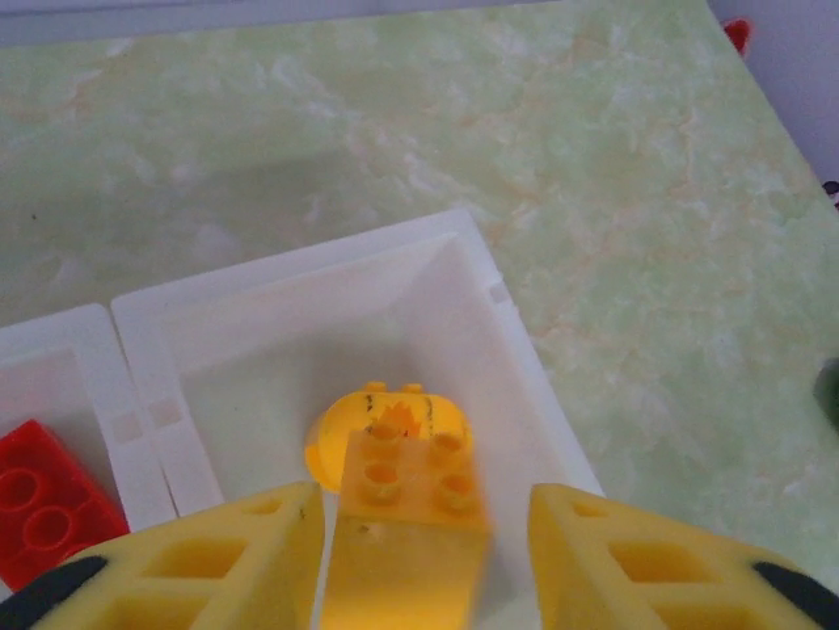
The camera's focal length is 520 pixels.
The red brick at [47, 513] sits 14 cm from the gripper's fingertips.
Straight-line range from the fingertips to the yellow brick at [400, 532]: 1 cm.
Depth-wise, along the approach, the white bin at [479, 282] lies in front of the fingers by 10 cm.
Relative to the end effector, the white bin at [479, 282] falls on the right.
